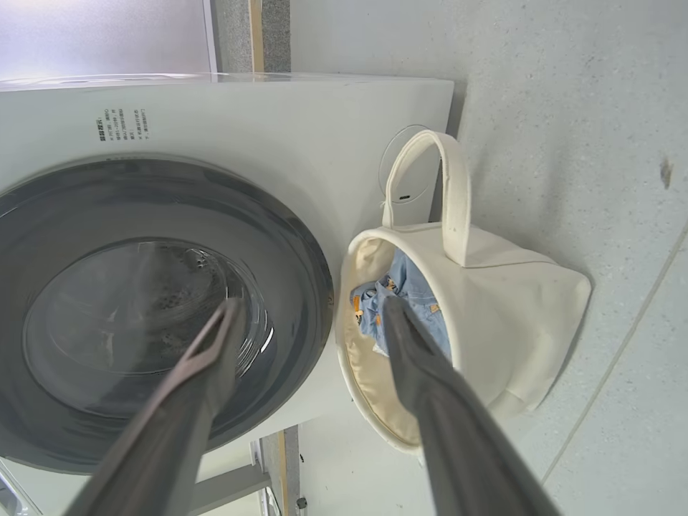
distance camera pixel (459, 39)

roughly 491 millimeters

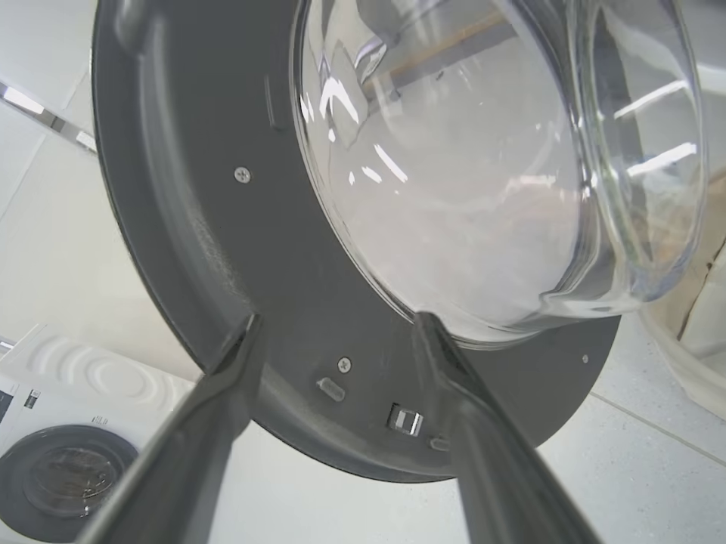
distance camera pixel (3, 396)

roughly 882 millimeters

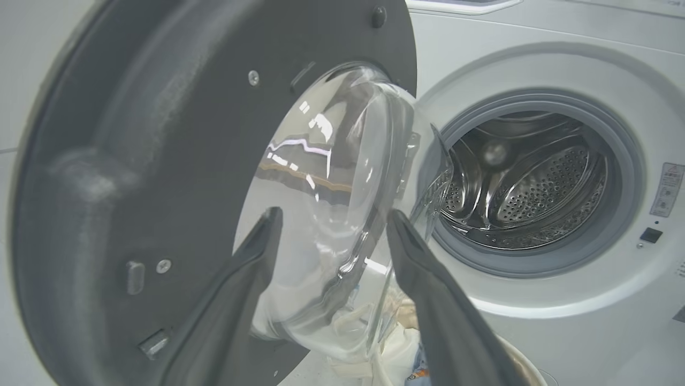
distance camera pixel (614, 168)

roughly 364 millimeters

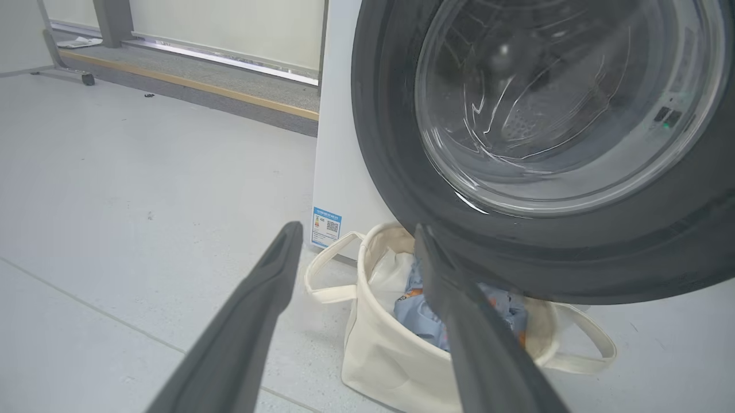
distance camera pixel (97, 140)

roughly 869 millimeters

